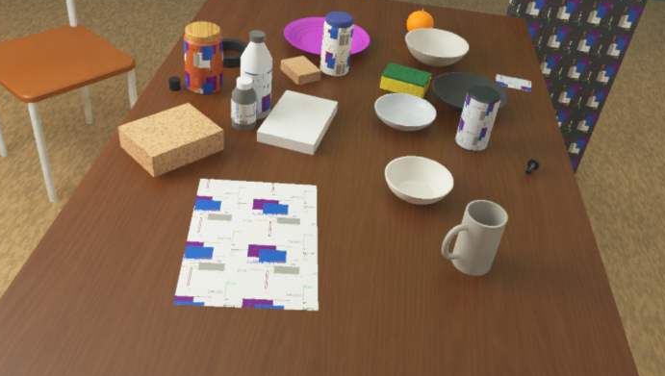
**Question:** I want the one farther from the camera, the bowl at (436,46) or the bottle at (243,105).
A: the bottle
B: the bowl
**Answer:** B

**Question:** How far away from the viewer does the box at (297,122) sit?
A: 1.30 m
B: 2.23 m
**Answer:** A

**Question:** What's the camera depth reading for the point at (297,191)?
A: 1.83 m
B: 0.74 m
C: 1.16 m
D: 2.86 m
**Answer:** C

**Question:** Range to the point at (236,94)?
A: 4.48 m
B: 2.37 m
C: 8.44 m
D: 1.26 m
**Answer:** D

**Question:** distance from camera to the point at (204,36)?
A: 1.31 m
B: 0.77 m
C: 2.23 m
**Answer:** A

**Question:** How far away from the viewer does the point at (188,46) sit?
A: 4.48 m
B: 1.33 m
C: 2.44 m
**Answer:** B

